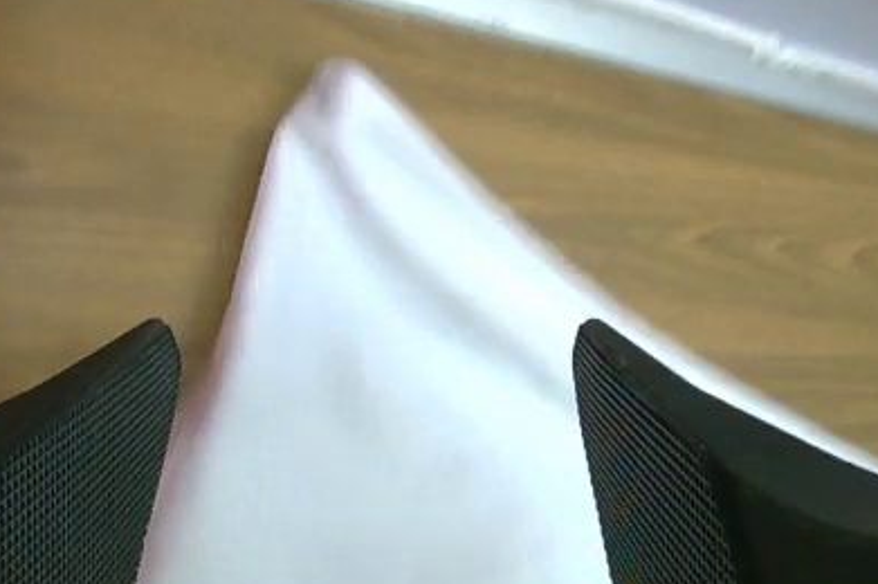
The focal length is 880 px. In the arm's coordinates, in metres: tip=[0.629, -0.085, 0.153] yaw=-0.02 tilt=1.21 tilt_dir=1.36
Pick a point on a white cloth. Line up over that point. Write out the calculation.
White cloth: at (373, 578)
Going straight down, the gripper lands at: (200, 402)
Offset right in the image: about 0.056 m
Offset up in the image: about -0.050 m
Image right, in the arm's axes = (cos(yaw), sin(yaw)) = (cos(-0.02), sin(-0.02)) = (1.000, -0.020)
Image up, in the arm's axes = (-sin(yaw), cos(yaw)) = (0.020, 1.000)
Move = offset right * image right + offset up * image up = 0.056 * (1.000, -0.020) + (-0.050) * (0.020, 1.000) = (0.055, -0.051) m
Goal = tip + move = (0.629, -0.085) + (0.055, -0.051) = (0.684, -0.136) m
Distance to move = sqrt(0.055^2 + (-0.051)^2) = 0.075 m
Lined up already (within 0.02 m)? 0.075 >= 0.02, so no
